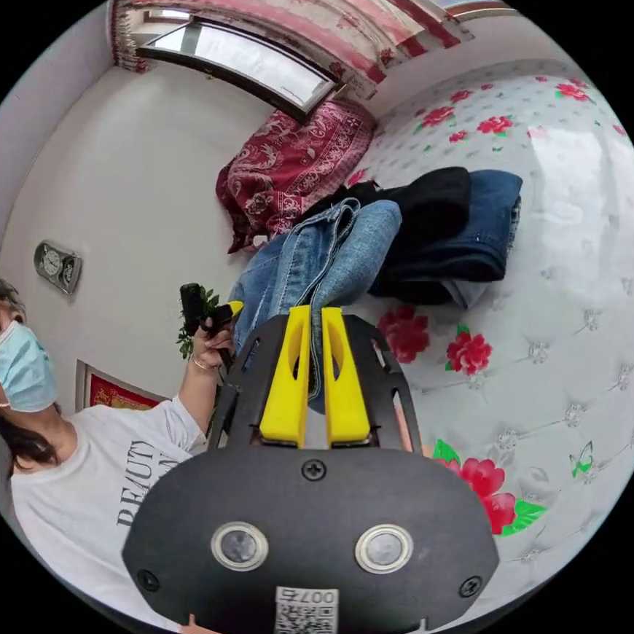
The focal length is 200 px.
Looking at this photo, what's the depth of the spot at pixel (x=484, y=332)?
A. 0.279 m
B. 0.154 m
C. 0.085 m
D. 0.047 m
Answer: A
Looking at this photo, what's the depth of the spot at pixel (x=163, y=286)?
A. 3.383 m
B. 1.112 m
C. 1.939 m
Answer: B
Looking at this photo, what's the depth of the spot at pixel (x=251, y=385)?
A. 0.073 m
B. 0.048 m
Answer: A
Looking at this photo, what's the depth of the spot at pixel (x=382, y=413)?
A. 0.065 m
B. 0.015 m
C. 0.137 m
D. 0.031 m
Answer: A
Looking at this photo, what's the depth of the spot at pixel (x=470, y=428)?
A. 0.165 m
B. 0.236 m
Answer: B
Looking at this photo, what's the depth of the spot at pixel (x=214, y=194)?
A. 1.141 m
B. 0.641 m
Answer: A
